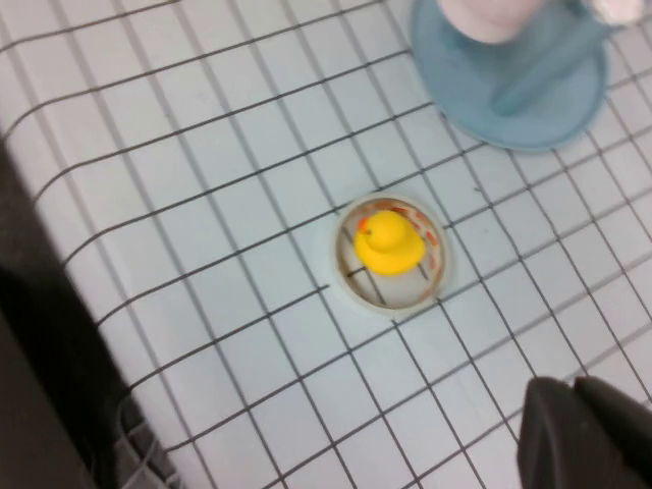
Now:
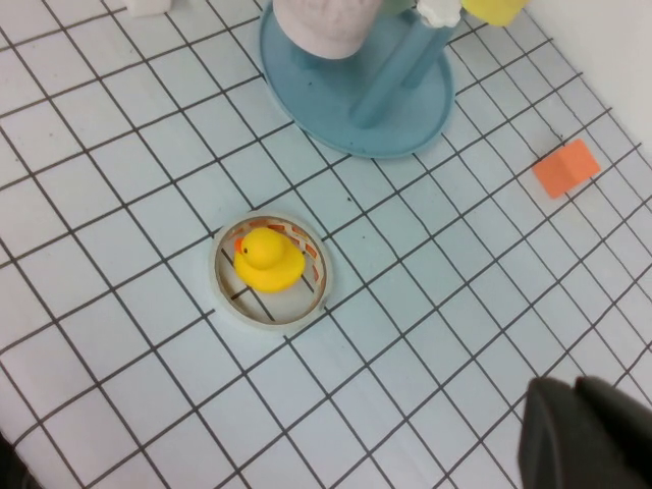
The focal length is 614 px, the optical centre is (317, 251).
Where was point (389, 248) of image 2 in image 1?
[511, 245]
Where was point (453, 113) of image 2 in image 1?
[602, 110]
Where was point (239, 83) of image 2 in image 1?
[385, 57]
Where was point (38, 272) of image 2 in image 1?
[174, 227]
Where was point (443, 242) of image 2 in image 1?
[570, 246]
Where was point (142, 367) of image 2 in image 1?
[255, 331]
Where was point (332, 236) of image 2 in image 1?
[454, 226]
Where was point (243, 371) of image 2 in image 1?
[349, 349]
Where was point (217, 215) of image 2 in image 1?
[343, 191]
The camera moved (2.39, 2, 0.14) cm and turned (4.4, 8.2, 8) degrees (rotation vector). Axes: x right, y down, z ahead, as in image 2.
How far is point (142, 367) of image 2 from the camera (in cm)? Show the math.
Match in image 1: (255, 331)
Lens distortion: small
Corrected for the turn = (255, 331) rotated by (-4.4, -8.2, -8) degrees = (179, 396)
Parallax in x = 179 − 142 = 37 px
Pixels from centre = 179 − 317 = -138 px
Depth = (focal length × move right − pixels from centre × move ahead) / parallax = (614 × 2.39 − (-138) × 0.14) / 37 = (1467.46 − (-19.32)) / 37 = 1486.78 / 37 = 40.2 cm
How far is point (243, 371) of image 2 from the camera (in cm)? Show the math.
Match in image 1: (349, 349)
Lens distortion: small
Corrected for the turn = (349, 349) rotated by (-4.4, -8.2, -8) degrees = (278, 399)
Parallax in x = 278 − 243 = 35 px
Pixels from centre = 278 − 317 = -39 px
Depth = (focal length × move right − pixels from centre × move ahead) / parallax = (614 × 2.39 − (-39) × 0.14) / 35 = (1467.46 − (-5.46)) / 35 = 1472.92 / 35 = 42.1 cm
